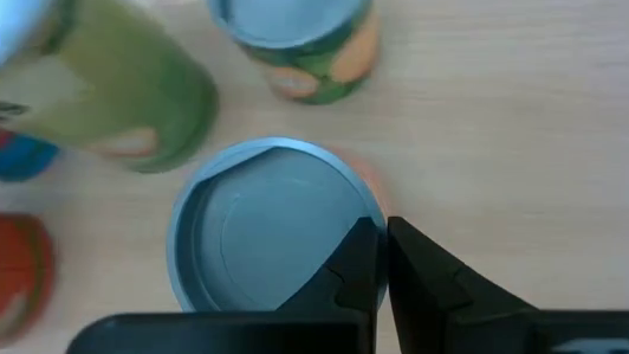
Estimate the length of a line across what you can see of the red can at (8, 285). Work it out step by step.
Real span ≈ 5.9 cm
Opposite edges: (8, 214), (8, 340)
Apparent span = 340 − 214 = 126 px
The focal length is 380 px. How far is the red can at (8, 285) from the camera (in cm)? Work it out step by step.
Depth = focal length × real span / apparent span = 380 × 5.9 / 126 = 17.8 cm
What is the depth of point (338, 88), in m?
0.18
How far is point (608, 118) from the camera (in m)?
0.17
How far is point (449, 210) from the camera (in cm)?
17.3
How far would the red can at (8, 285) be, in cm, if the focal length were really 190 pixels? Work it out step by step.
Depth = focal length × real span / apparent span = 190 × 5.9 / 126 = 8.9 cm
